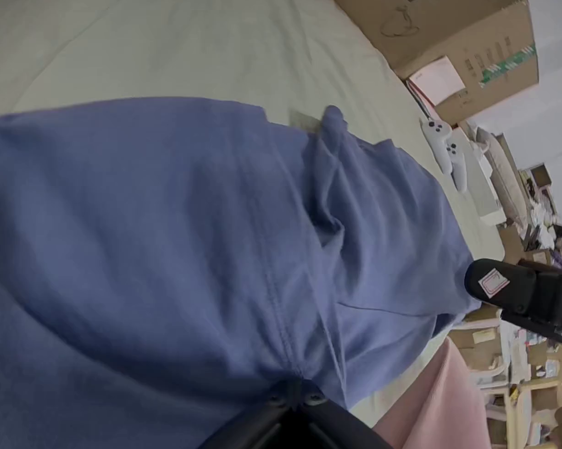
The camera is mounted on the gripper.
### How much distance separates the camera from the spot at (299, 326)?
about 4.0 inches

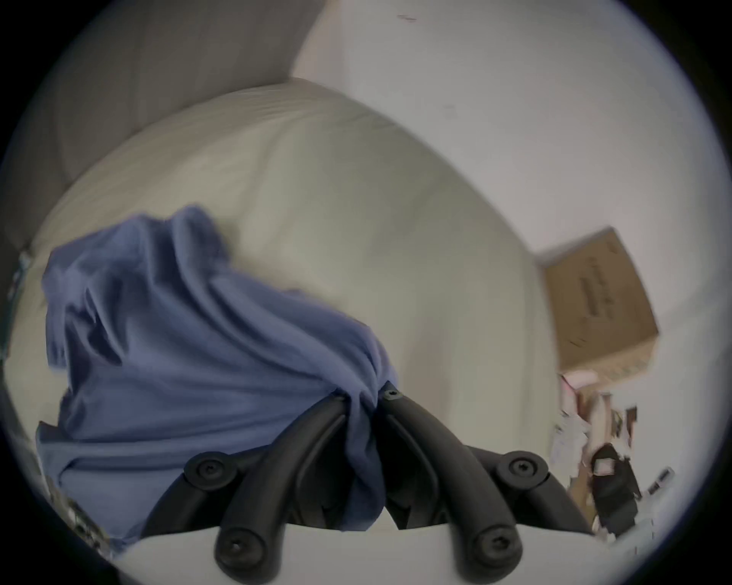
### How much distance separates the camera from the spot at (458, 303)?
about 15.1 inches

